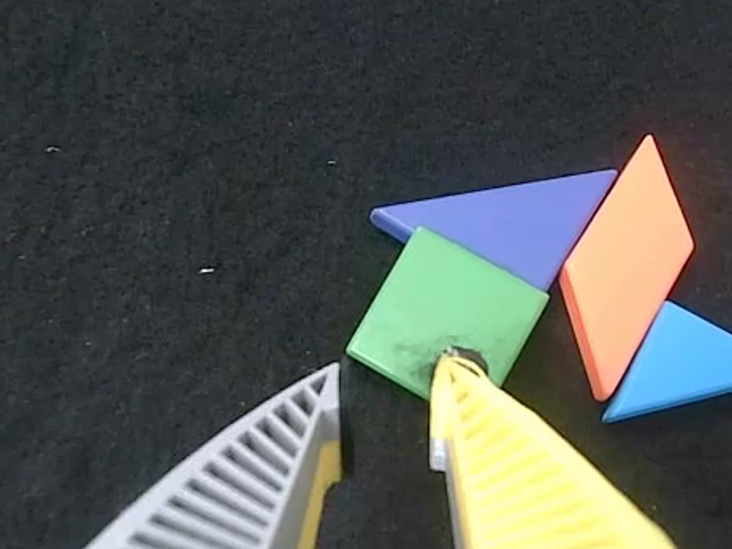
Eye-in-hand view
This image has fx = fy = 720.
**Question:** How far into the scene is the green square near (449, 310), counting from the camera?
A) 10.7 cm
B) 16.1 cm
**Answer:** B

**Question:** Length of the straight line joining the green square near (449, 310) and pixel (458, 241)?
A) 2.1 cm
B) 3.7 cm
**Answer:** A

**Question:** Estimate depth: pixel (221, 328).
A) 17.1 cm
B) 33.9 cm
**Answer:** A

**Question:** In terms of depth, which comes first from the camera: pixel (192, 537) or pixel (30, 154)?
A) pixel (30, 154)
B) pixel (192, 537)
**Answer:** B

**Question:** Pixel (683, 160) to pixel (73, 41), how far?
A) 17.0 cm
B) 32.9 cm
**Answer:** A

